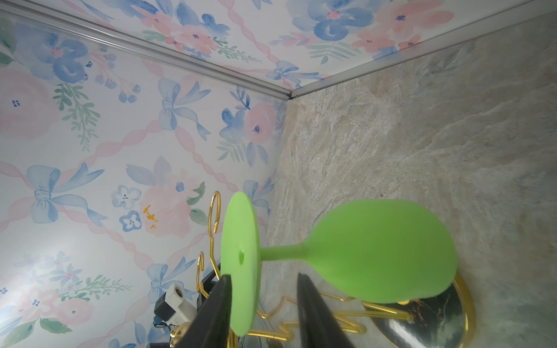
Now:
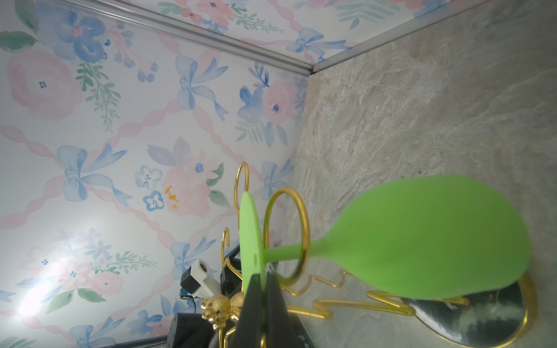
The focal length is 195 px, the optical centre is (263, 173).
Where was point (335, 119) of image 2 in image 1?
[310, 142]
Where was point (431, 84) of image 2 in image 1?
[388, 118]
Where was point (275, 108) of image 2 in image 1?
[256, 129]
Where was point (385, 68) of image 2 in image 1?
[352, 100]
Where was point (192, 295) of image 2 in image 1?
[167, 322]
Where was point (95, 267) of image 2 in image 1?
[62, 294]
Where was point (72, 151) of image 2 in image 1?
[44, 170]
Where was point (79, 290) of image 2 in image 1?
[42, 320]
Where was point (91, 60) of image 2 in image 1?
[71, 80]
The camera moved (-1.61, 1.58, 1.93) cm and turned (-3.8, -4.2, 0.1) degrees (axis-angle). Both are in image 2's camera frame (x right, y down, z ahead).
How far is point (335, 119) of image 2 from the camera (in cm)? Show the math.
Same point in image 1: (310, 142)
Lens distortion: small
With the camera's turn undone = (310, 142) rotated by (3.8, 4.2, -0.1) degrees = (326, 128)
Disparity in x = 326 - 335 = -9 px, too small to triangulate
Depth by eye ~ 52.3 cm
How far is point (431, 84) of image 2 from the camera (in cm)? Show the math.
Same point in image 1: (388, 118)
Lens distortion: small
With the camera's turn undone = (388, 118) rotated by (3.8, 4.2, -0.1) degrees = (412, 100)
Disparity in x = 412 - 431 = -19 px
Pixels from centre = 412 - 263 = 149 px
Depth = (focal length * move right - pixels from centre * move ahead) / disparity = (195 * (-1.61) - 149 * 1.93) / (-19) = (-313.95 - 287.57) / (-19) = -601.52 / (-19) = 31.7 cm
